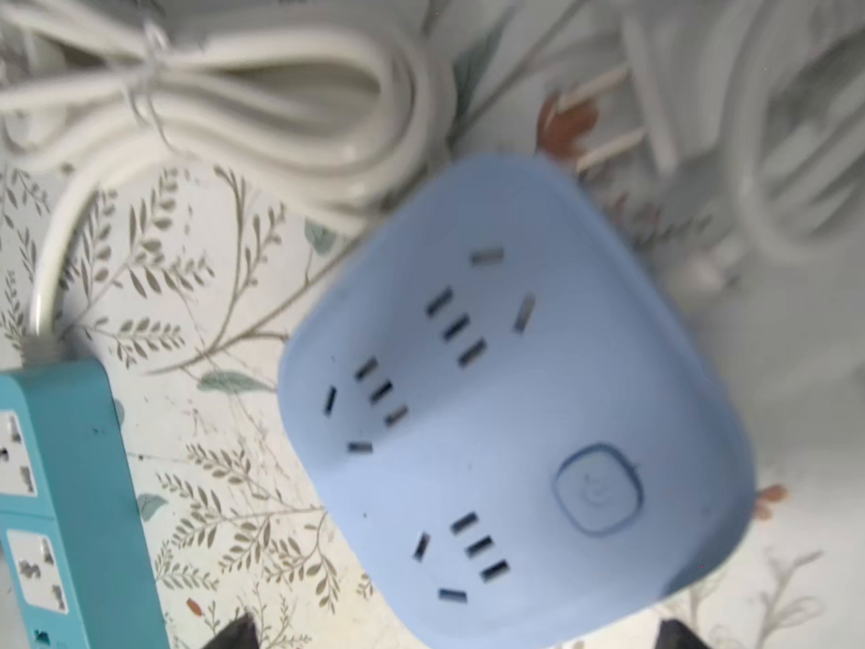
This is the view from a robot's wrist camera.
**Question:** Camera's view: is leftward or rightward the way to push the light-blue square socket block @ (520,438) so it ends up touching the teal strip @ (60,523)?
**Answer:** Leftward

**Question:** Scanning the picture left to right like English text, which would you reach first, the teal strip @ (60,523) or the light-blue square socket block @ (520,438)?
**Answer:** The teal strip

